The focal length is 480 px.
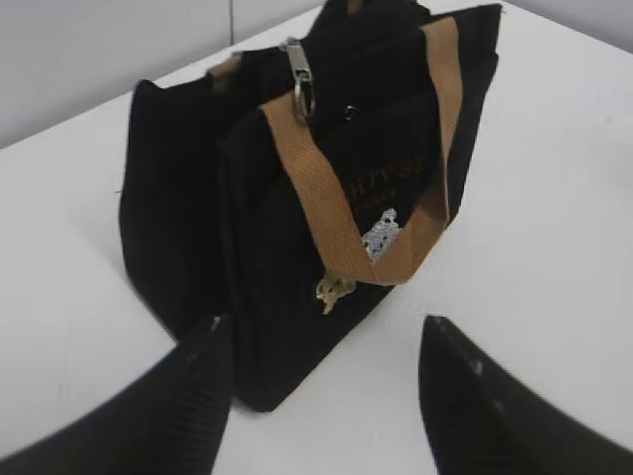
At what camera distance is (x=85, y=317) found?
0.29 m

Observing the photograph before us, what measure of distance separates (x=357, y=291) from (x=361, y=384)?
2.13 inches

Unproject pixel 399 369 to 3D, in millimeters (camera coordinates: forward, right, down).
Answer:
(290, 47, 87)

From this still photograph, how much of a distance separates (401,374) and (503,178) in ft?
0.64

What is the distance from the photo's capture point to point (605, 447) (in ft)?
0.22

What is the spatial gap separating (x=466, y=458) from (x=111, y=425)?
0.06m

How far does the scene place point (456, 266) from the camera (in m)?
0.34

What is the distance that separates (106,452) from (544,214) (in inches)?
14.73

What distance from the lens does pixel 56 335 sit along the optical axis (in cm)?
28.2

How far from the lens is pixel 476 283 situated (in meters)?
0.33

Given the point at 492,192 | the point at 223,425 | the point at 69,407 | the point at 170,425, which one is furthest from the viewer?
the point at 492,192

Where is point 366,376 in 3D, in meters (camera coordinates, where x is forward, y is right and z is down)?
(0.285, 0.027, 0.090)

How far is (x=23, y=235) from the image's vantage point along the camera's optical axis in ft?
1.05

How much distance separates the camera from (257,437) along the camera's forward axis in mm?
259

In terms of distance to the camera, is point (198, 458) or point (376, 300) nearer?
point (198, 458)

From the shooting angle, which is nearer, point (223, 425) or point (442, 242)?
point (223, 425)

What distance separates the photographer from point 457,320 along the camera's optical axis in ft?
1.03
